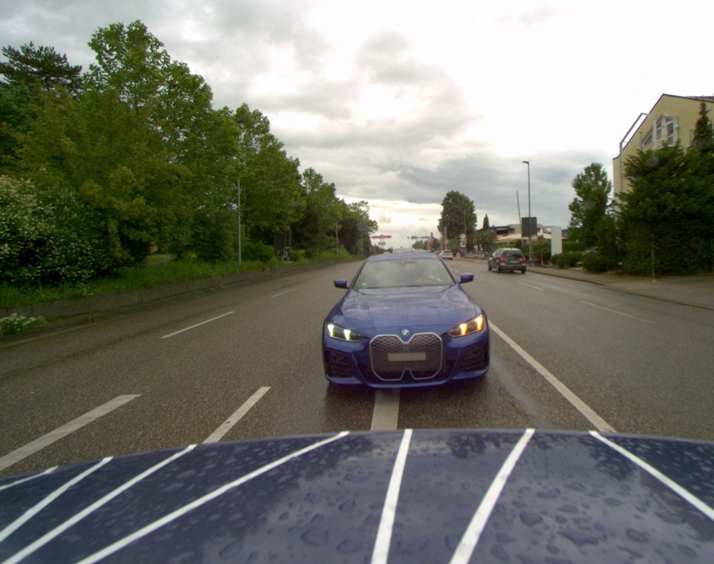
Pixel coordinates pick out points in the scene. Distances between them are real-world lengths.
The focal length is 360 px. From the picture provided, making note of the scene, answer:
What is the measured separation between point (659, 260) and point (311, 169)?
37.3 meters

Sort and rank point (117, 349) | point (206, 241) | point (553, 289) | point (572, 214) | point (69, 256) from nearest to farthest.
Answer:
point (117, 349) < point (69, 256) < point (553, 289) < point (206, 241) < point (572, 214)

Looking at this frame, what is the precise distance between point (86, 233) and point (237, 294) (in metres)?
6.23

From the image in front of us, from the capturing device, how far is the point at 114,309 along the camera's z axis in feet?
39.6

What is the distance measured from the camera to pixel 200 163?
17046 mm

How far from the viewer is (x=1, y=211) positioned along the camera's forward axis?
394 inches

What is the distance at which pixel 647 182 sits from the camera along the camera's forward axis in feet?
44.7

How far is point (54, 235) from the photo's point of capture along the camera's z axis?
34.4ft

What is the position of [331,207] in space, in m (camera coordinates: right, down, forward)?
(-2.90, -9.70, 46.90)

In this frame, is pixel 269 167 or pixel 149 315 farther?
pixel 269 167

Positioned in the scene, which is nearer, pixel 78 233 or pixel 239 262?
pixel 78 233

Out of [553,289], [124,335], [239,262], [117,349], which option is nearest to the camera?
[117,349]

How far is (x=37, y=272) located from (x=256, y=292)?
732cm

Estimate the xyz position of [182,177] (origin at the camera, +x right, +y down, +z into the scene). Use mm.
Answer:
(-5979, -3722, 13405)

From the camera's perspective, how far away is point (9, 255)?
941 centimetres

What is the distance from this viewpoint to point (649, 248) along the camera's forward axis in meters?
13.6

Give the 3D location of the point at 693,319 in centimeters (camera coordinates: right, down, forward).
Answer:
(756, 88, 716)

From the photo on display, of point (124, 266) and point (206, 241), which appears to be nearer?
point (124, 266)

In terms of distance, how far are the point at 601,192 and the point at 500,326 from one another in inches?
1611

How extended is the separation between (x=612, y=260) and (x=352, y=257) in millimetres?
48101

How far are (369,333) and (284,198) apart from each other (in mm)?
23105

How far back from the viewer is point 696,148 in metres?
14.3

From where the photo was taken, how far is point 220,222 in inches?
773
